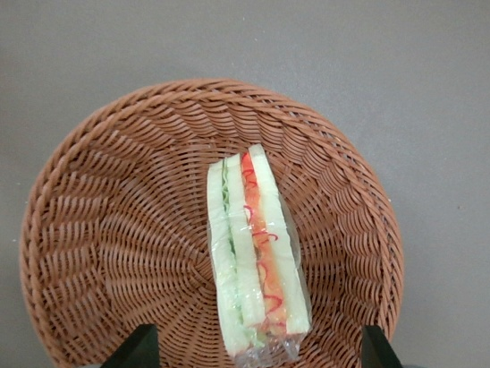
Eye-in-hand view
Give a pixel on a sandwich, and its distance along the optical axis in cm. (255, 255), 21 cm
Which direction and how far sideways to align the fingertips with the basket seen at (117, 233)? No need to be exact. Left: 14 cm
